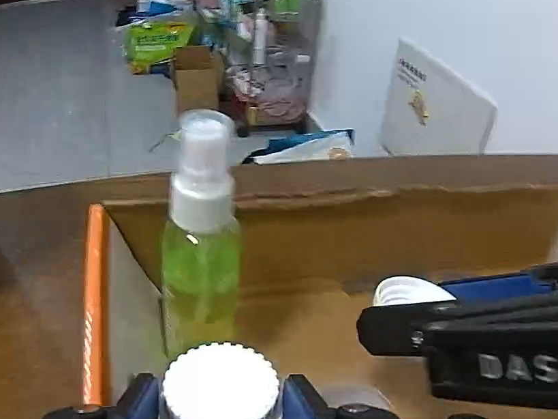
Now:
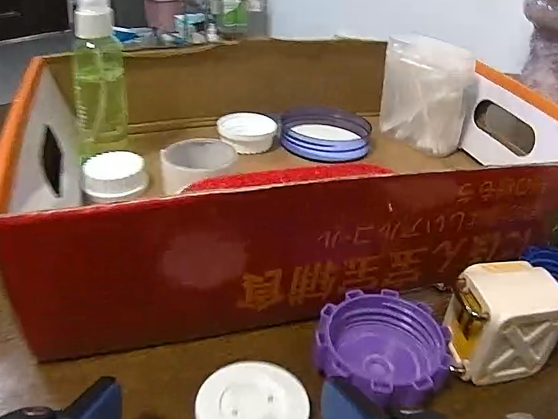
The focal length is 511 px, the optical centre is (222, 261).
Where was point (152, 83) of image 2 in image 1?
[257, 238]
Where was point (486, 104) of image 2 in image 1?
out of view
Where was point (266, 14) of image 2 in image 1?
[321, 2]
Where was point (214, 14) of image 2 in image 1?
out of view
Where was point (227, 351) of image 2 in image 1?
out of view
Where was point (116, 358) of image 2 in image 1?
out of view
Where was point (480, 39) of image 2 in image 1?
out of view
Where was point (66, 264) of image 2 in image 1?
out of view
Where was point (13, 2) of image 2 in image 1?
out of view
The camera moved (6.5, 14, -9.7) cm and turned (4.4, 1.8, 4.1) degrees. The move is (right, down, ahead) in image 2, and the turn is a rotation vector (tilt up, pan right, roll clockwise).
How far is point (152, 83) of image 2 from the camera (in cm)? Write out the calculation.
In image 1: (257, 238)
Lens distortion: too large to triangulate
Depth by eye ~ 35.8 cm
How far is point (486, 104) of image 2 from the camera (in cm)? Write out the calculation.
In image 1: out of view, so can't triangulate
Depth by eye ~ 33.6 cm
